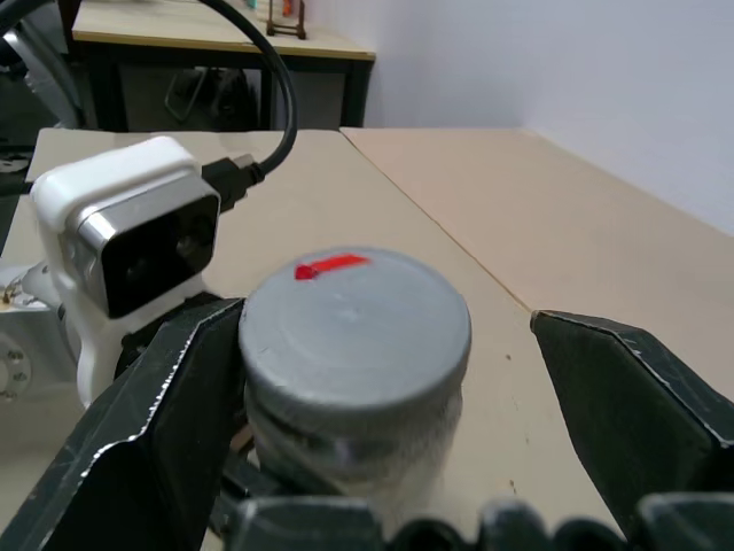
depth to the surface at column 179, row 301 (cm) ... 16.7
camera-nearest of the surface at column 164, row 381 and the surface at column 452, row 347 ... surface at column 164, row 381
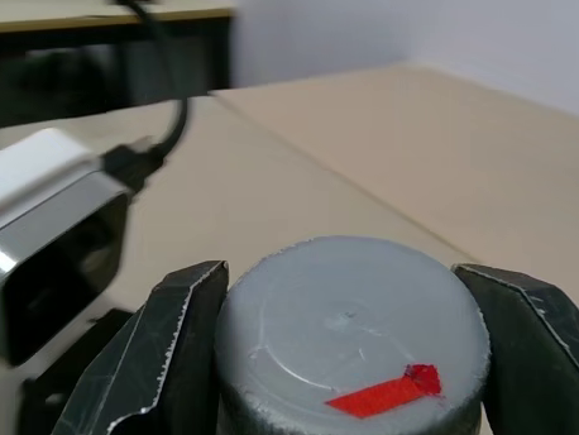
depth to the grey lid at column 353, row 338 (cm) ... 8.0
camera-nearest of the surface at column 296, row 330 and the surface at column 309, row 143 ... surface at column 296, row 330
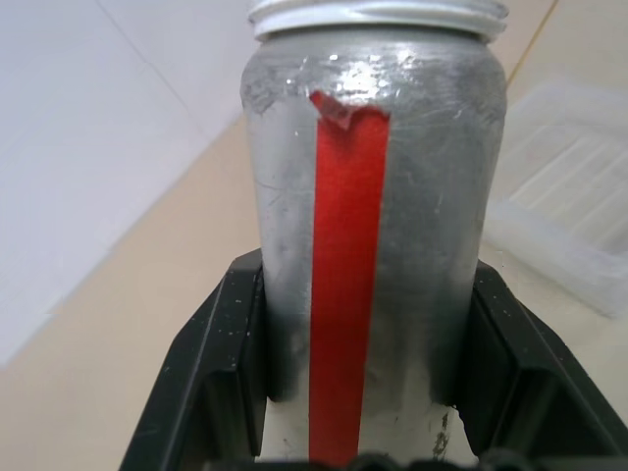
depth to the surface at column 202, row 319 (cm) ... 6.6
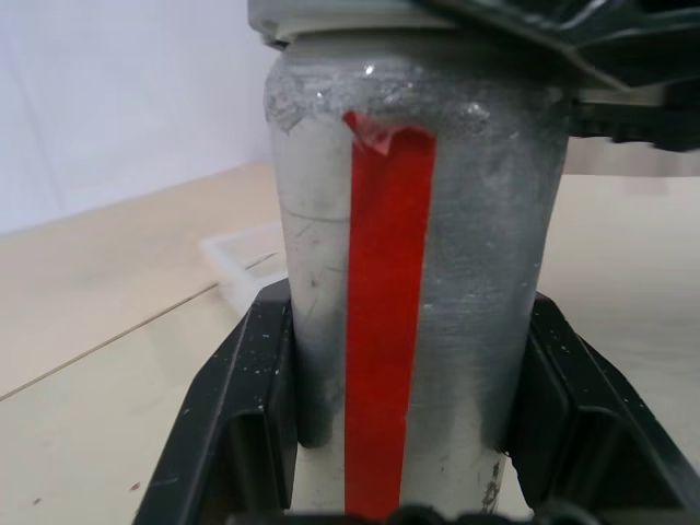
depth to the jar at column 416, row 275 (cm) ... 5.8
